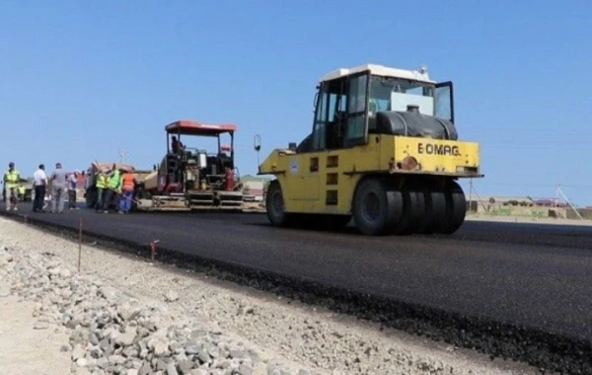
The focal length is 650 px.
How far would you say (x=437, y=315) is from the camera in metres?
4.32

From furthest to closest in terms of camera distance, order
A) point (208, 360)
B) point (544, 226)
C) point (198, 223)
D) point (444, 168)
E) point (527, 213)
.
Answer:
point (527, 213) > point (544, 226) > point (198, 223) > point (444, 168) > point (208, 360)

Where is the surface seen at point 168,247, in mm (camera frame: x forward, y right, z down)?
(8633, -1698, 793)

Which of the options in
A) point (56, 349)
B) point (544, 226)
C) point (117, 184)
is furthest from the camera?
point (117, 184)

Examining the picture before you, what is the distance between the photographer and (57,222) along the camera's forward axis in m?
14.2

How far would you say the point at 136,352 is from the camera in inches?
166

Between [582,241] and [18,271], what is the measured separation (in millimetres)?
7703

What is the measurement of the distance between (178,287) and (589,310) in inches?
152

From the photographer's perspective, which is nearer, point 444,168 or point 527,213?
point 444,168

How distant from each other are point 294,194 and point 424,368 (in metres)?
8.28

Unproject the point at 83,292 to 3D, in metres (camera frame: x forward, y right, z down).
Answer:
(6.28, -2.06, 1.02)

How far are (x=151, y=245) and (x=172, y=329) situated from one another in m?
4.28

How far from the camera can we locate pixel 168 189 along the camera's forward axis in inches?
811

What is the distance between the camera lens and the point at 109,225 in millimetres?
13016

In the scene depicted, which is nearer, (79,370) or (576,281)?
(79,370)

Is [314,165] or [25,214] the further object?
[25,214]

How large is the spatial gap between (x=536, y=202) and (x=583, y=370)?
35.6 meters

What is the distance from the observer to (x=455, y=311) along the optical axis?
426cm

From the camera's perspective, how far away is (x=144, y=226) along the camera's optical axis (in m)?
12.7

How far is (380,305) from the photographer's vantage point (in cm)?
480

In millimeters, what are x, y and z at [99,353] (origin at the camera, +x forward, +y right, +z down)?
(4410, -1336, 1129)

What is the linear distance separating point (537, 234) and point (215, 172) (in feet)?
39.2

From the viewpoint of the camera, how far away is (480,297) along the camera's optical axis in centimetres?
470
